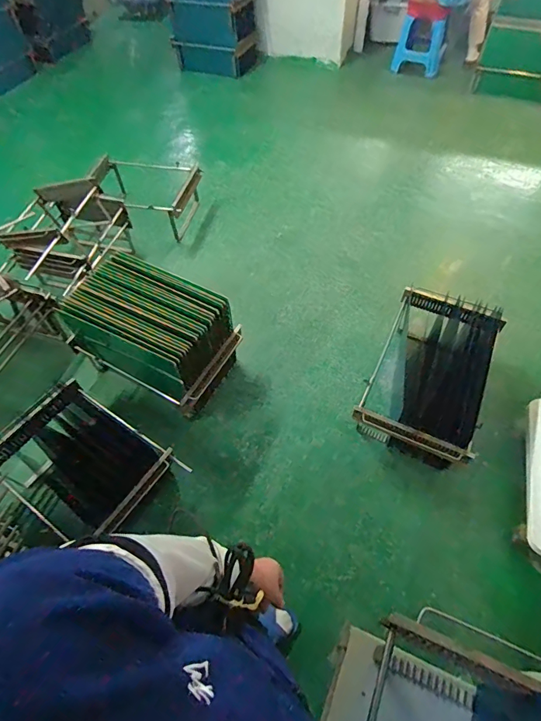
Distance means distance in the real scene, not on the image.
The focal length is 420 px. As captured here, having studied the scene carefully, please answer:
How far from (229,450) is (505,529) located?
1112 mm

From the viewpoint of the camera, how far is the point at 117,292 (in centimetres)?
178.0

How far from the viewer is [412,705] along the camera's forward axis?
81.1 centimetres

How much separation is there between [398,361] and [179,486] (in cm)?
110.2

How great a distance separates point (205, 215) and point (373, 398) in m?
1.698

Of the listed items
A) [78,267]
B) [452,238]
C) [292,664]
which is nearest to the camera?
[292,664]

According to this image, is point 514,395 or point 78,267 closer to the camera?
point 514,395

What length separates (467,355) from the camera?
1.643 metres

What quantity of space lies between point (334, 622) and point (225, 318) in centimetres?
113.3

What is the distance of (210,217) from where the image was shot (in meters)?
2.747

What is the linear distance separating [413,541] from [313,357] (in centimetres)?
90.7

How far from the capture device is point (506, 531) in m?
1.582

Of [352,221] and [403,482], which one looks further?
[352,221]

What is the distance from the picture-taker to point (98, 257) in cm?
221.6

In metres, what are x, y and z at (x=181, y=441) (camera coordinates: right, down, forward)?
(-0.379, 0.346, 1.778)

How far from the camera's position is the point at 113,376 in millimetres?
1974

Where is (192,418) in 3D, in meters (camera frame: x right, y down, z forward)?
(-0.341, 0.254, 1.819)

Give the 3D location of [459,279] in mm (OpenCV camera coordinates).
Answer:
(1086, -465, 2388)

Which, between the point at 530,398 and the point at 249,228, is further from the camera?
the point at 249,228

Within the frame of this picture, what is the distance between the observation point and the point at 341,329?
2.126 m

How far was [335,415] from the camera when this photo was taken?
71.76 inches

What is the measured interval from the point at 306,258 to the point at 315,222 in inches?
15.02

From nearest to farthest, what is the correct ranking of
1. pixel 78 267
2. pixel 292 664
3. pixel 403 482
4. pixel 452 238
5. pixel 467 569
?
1. pixel 292 664
2. pixel 467 569
3. pixel 403 482
4. pixel 78 267
5. pixel 452 238
